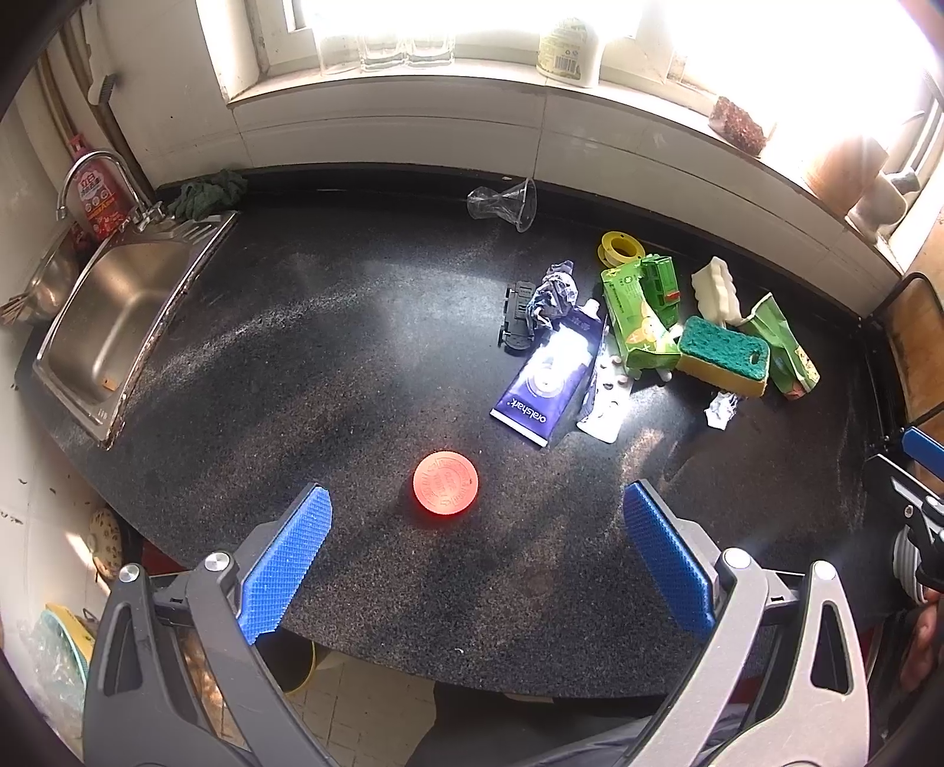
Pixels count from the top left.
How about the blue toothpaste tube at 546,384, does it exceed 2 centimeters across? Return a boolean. True
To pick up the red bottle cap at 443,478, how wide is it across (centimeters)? 5.0 centimeters
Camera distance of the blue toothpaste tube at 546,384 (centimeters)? 31.5 centimeters
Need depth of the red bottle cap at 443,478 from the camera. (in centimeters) 27.0 centimeters
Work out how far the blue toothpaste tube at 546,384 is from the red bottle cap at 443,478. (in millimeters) 121 millimeters
